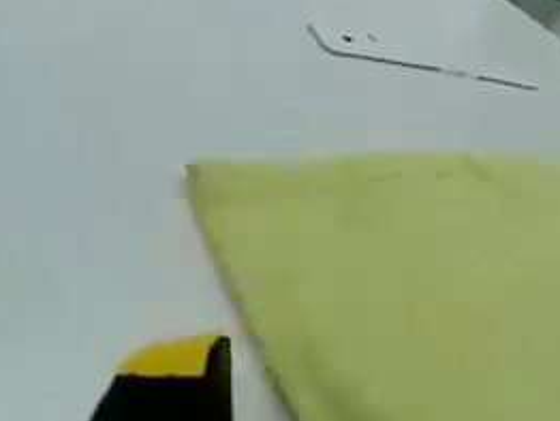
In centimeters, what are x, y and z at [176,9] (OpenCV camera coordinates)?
(-9.4, -15.7, 33.9)

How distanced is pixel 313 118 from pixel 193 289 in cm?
15.0

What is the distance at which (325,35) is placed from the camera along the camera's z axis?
0.381 metres

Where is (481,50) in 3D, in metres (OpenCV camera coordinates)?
(0.255, -0.208, 0.514)

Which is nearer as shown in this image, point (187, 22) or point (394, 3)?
point (187, 22)

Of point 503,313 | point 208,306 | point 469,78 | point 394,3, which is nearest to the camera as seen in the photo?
point 208,306

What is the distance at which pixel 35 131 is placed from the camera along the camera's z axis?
203mm

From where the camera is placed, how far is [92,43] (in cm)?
27.1

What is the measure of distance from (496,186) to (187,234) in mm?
201

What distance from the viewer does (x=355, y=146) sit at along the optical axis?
0.885 ft

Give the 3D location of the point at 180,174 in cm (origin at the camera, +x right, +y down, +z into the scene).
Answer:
(-4.8, -1.6, 21.3)

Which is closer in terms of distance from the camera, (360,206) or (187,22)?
(360,206)

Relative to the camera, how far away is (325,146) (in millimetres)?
261

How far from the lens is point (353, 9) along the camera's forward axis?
46.3cm

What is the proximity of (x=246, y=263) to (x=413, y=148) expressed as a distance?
0.158m

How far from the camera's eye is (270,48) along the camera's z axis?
0.334 m

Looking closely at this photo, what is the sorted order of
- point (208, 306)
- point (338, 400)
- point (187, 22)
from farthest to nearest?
point (187, 22) > point (208, 306) > point (338, 400)

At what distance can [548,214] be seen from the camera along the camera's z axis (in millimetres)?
266

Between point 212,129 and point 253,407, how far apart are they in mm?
151

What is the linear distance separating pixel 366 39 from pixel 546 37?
0.651 metres

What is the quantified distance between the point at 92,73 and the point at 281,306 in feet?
0.587

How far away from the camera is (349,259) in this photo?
19.8 cm
